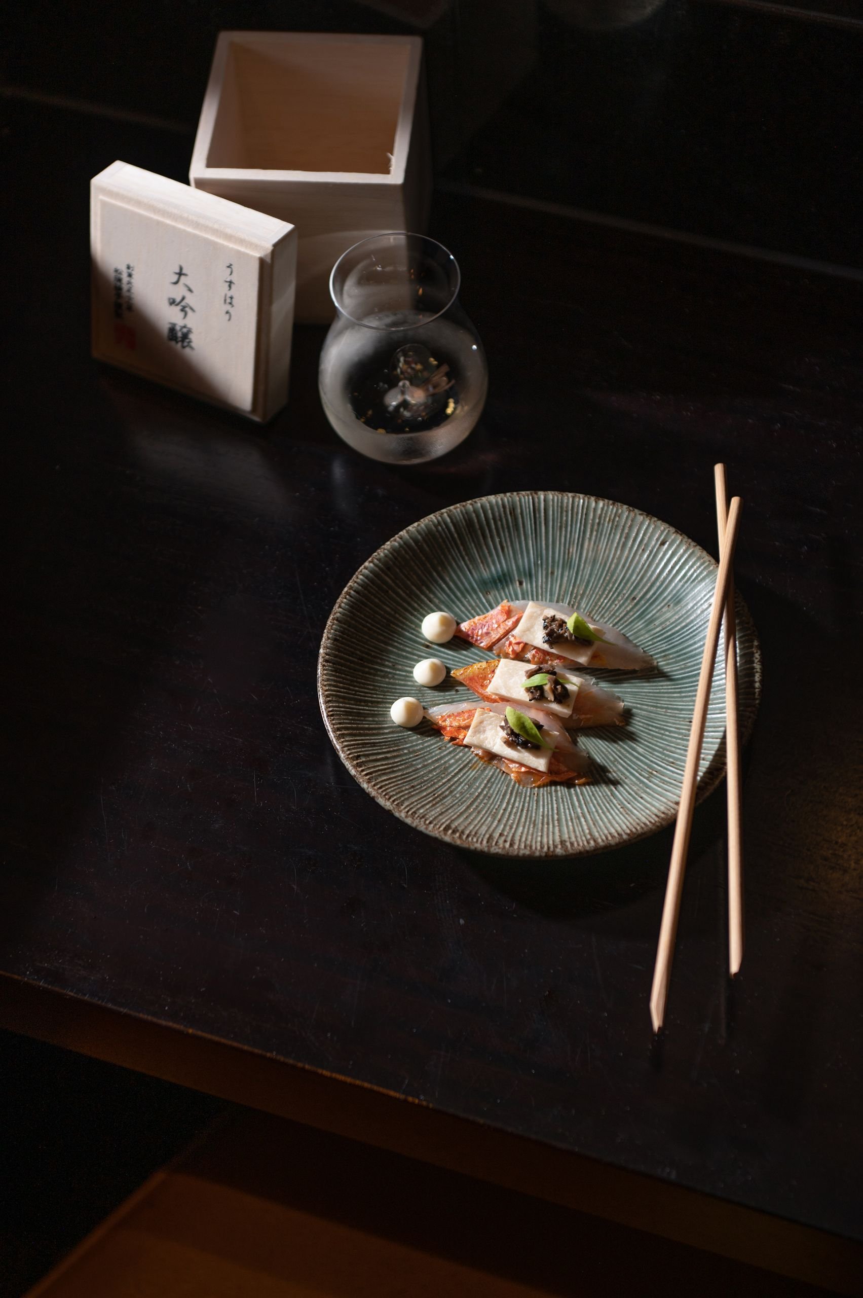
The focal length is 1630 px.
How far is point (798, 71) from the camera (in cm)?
73.0
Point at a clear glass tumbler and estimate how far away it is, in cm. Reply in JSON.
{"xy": [401, 352], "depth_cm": 75.5}
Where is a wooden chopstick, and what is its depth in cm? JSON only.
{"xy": [693, 777], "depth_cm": 62.7}
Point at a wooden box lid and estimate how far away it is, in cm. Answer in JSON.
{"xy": [192, 290], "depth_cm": 73.5}
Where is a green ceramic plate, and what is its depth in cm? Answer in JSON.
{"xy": [552, 570], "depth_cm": 71.1}
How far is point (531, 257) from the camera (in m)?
0.816
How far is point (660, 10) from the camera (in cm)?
73.3
